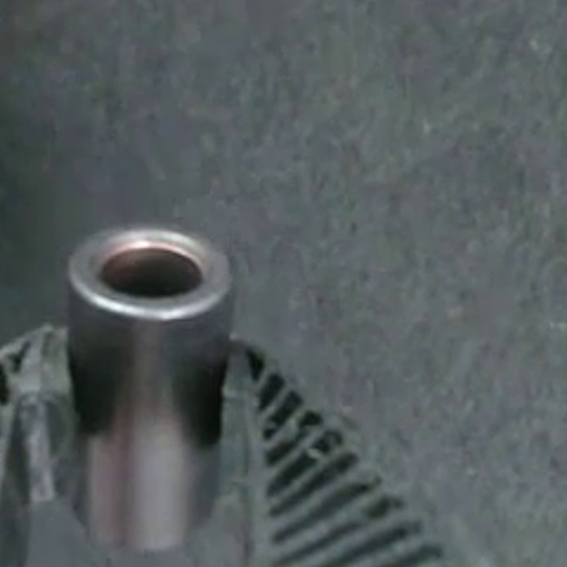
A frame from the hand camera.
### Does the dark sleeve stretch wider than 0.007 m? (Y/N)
Y

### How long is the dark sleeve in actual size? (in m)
0.042

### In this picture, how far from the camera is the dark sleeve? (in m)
0.118

